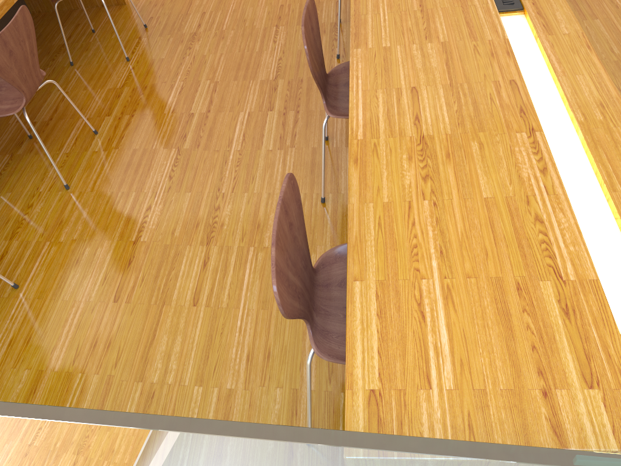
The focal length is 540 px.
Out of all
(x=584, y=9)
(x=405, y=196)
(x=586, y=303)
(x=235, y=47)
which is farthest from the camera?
(x=235, y=47)

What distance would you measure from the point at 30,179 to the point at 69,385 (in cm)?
121

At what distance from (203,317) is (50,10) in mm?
3096

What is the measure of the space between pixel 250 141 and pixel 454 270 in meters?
1.60

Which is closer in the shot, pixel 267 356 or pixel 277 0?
pixel 267 356

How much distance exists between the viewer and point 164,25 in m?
3.49

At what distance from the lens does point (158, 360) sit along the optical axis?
71.2 inches

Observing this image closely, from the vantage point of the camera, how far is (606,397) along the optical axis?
37.2 inches

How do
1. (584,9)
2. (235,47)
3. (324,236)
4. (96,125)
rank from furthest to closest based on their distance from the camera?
(235,47) > (96,125) > (584,9) > (324,236)

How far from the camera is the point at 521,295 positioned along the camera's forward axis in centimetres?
110

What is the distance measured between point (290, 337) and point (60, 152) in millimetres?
1648

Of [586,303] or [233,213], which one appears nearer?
[586,303]

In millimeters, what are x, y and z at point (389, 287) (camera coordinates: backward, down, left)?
(-1158, 117, -170)

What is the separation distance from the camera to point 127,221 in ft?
7.51

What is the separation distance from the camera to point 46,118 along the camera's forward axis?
115 inches

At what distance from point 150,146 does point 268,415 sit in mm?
1542

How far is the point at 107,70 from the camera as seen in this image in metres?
3.19

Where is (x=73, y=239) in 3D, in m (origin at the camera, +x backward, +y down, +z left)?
(-2.25, 0.03, 0.99)

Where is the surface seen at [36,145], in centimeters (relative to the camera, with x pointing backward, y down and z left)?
(-275, -45, 140)

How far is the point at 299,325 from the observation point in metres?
1.83

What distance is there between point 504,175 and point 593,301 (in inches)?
15.6

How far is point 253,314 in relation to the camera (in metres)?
1.89

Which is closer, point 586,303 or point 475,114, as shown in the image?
point 586,303
